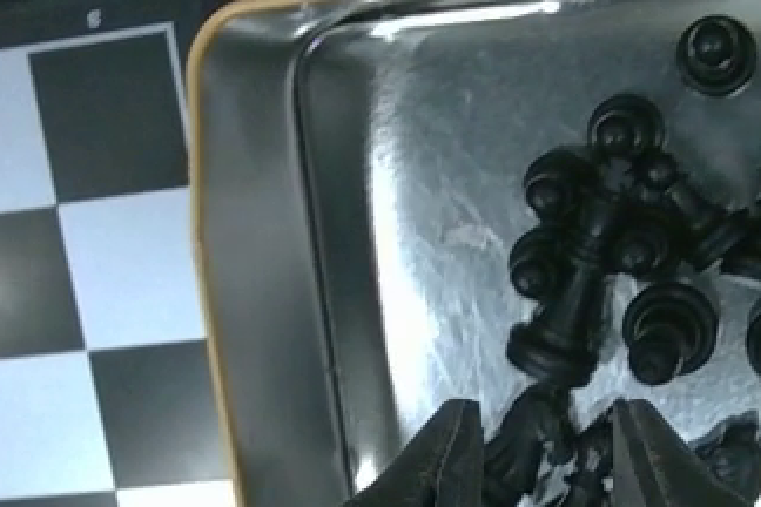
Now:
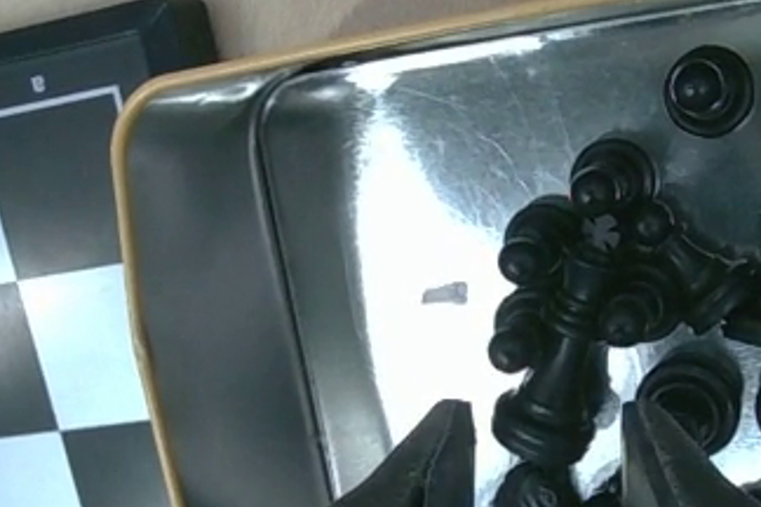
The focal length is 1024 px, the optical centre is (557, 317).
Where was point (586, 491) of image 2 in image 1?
[585, 421]
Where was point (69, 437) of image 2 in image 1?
[96, 357]
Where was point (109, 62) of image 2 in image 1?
[164, 1]
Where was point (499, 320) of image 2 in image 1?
[519, 253]
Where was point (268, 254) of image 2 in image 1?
[299, 191]
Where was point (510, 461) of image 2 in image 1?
[522, 383]
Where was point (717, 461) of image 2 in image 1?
[707, 394]
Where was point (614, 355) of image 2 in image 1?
[618, 293]
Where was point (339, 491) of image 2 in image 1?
[350, 420]
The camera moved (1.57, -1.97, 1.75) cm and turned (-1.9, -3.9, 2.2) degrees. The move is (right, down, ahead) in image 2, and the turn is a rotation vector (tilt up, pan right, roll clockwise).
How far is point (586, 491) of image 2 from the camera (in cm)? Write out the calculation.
Same point in image 1: (585, 421)
Lens distortion: small
Without the rotation = (585, 421) rotated by (1.9, 3.9, -2.2) degrees = (658, 385)
Shift in y = 385 - 491 = -106 px
Pixels from centre = 385 - 317 = 68 px
Depth = (focal length * move down - pixels from centre * move ahead) / shift = (1024 * (-1.97) - 68 * 1.75) / (-106) = (-2017.28 - 119) / (-106) = -2136.28 / (-106) = 20.2 cm
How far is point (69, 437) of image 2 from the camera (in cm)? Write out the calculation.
Same point in image 1: (96, 357)
Lens distortion: small
Without the rotation = (96, 357) rotated by (1.9, 3.9, -2.2) degrees = (179, 338)
Shift in x = 179 - 69 = 110 px
Pixels from centre = 179 - 557 = -378 px
Depth = (focal length * move right - pixels from centre * move ahead) / shift = (1024 * 1.57 - (-378) * 1.75) / 110 = (1607.68 - (-661.5)) / 110 = 2269.18 / 110 = 20.6 cm
